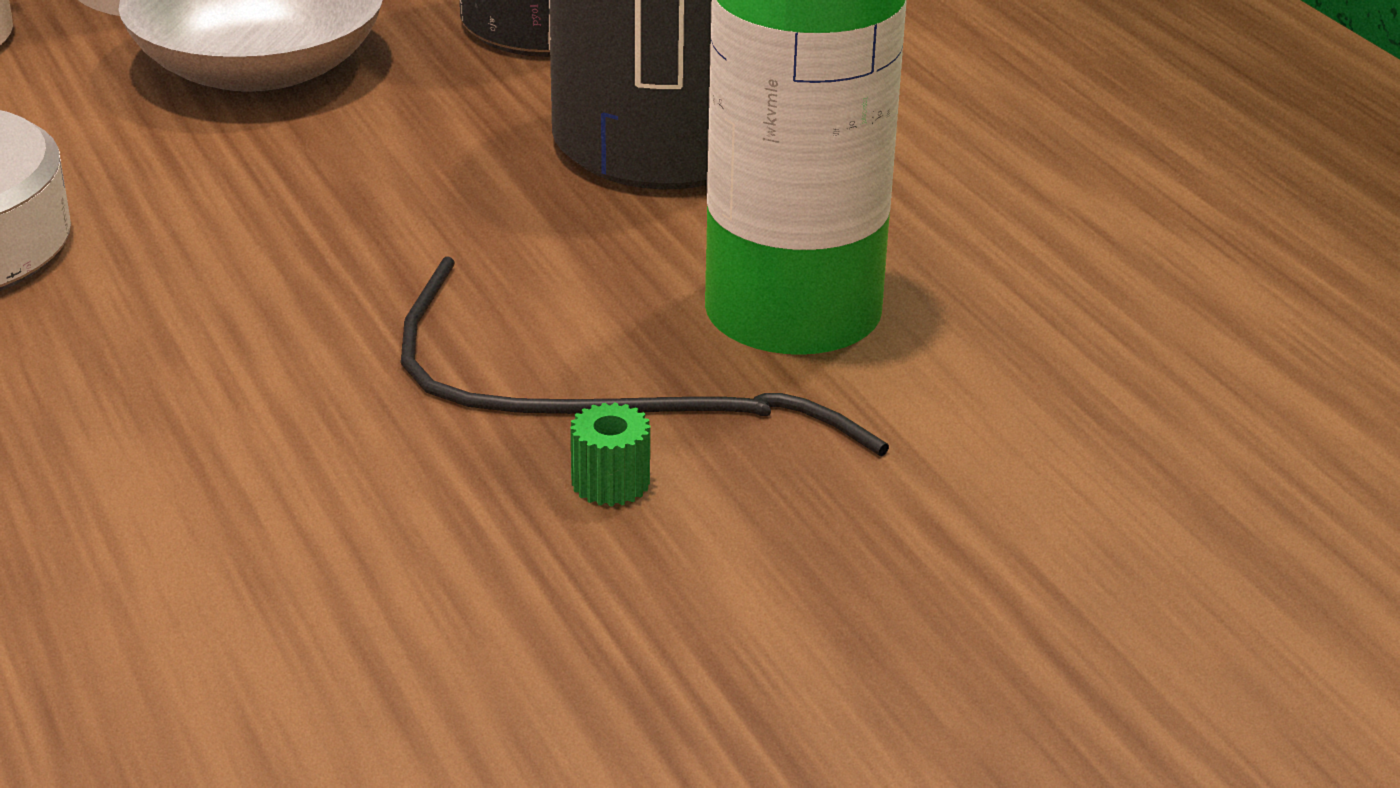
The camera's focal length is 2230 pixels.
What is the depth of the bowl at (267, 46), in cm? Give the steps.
Actual size ≈ 8.3 cm
Edges: (139, 46), (358, 46)
Size in the image = 358 - 139 = 219 px
Depth = focal length × actual size / size in the image = 2230 × 8.3 / 219 = 84.5 cm
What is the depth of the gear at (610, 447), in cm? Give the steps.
Actual size ≈ 3.0 cm
Edges: (610, 405), (610, 505)
Size in the image = 505 - 405 = 100 px
Depth = focal length × actual size / size in the image = 2230 × 3.0 / 100 = 66.9 cm
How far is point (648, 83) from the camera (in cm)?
78.6
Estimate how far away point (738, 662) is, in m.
0.60
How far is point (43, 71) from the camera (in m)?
0.89
